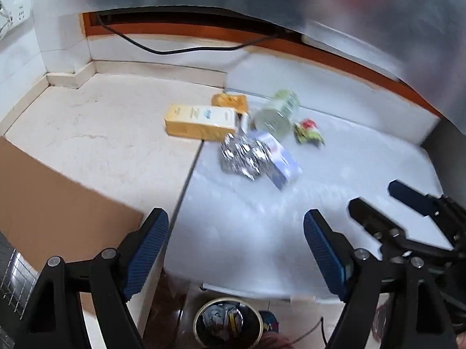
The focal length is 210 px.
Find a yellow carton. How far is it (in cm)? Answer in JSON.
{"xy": [200, 120], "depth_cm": 33.6}
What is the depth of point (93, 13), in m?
0.352
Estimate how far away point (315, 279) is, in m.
0.237
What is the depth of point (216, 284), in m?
0.224
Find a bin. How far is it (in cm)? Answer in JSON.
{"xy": [227, 323], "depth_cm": 66.9}
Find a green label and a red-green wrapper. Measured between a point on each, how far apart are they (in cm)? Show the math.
Green label: pixel (277, 113), depth ≈ 34.9 cm
Red-green wrapper: pixel (308, 131), depth ≈ 38.0 cm
Offset in the image plane ≈ 6.9 cm
Depth offset = 38.0 - 34.9 = 3.1 cm
Distance = sqrt(offset in the image plane^2 + depth offset^2) = sqrt(6.9^2 + 3.1^2) = 7.6 cm
